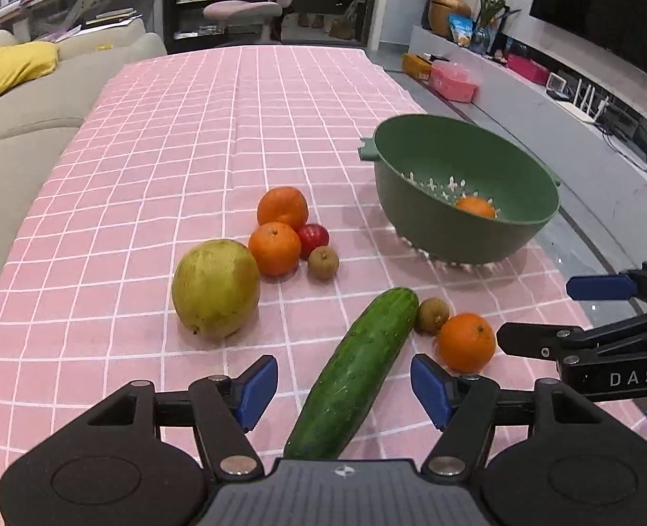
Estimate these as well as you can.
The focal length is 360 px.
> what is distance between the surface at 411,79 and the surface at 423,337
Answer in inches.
89.6 in or so.
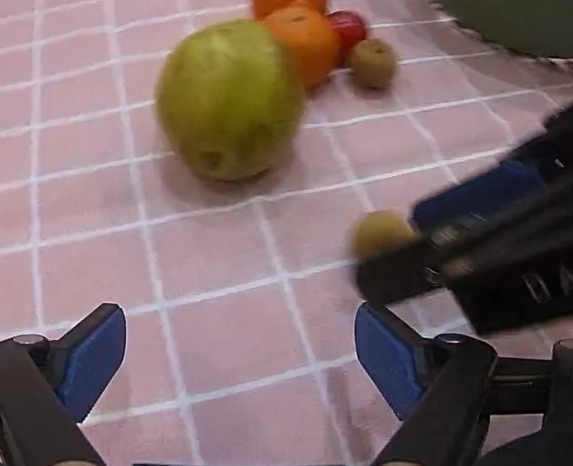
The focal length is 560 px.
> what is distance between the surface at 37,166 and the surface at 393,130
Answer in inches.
6.8 in or so.
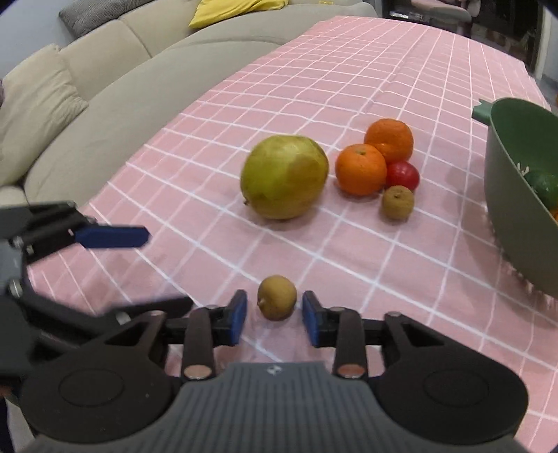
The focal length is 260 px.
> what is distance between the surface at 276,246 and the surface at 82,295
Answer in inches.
8.0 in or so.
